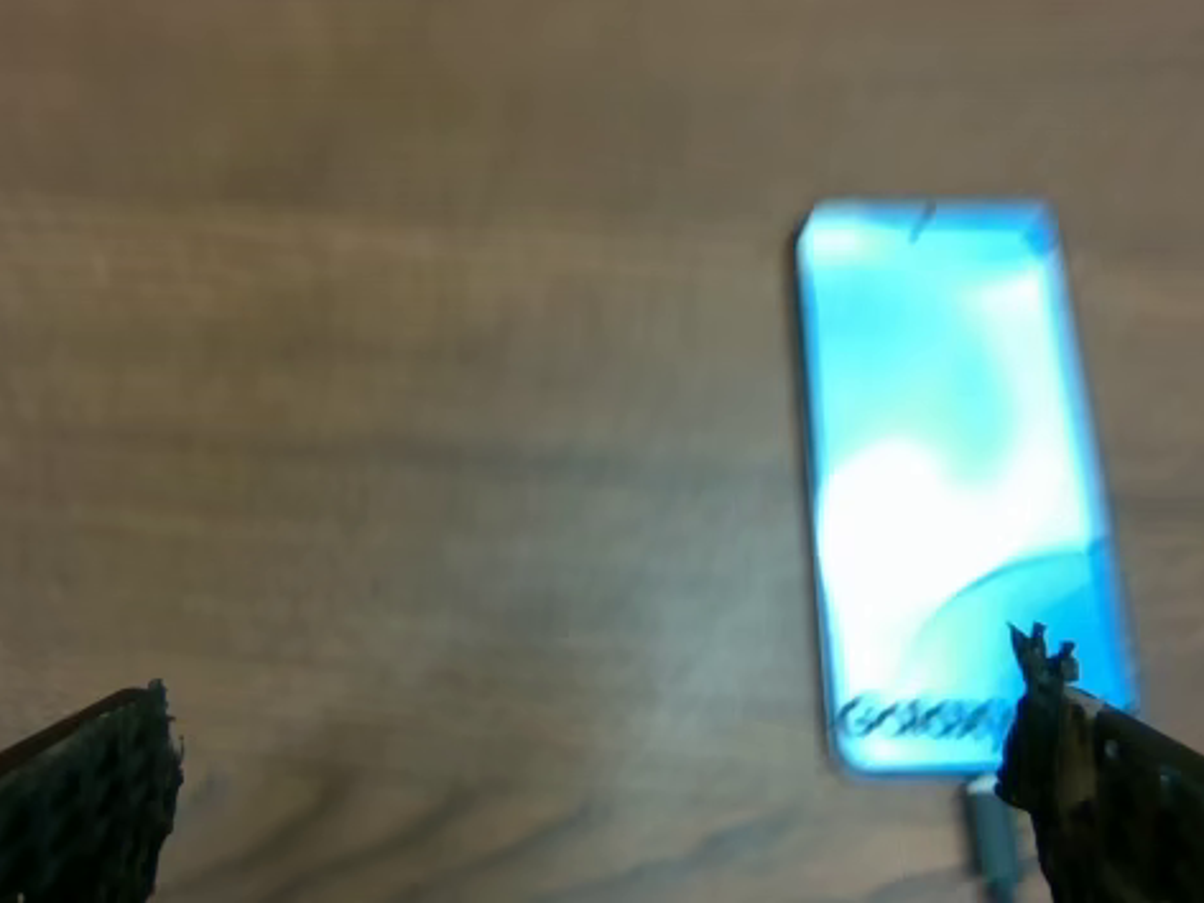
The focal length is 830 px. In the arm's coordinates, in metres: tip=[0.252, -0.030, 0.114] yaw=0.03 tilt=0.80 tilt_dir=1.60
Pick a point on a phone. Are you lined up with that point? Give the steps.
Phone: at (962, 536)
Going straight down, the gripper lands at: (563, 739)
Offset right in the picture ≈ 0.107 m
Offset up in the picture ≈ 0.053 m
Picture right, in the arm's axes = (cos(yaw), sin(yaw)) = (cos(0.03), sin(0.03)) = (1.000, 0.030)
Picture up, in the arm's axes = (-sin(yaw), cos(yaw)) = (-0.030, 1.000)
Move = offset right × picture right + offset up × picture up = 0.107 × (1.000, 0.030) + 0.053 × (-0.030, 1.000) = (0.105, 0.056) m
Goal = tip + move = (0.252, -0.030) + (0.105, 0.056) = (0.357, 0.026) m
Distance to move = √(0.105² + 0.056²) = 0.119 m
Lined up (within 0.02 m)? 0.119 ≥ 0.02, so no
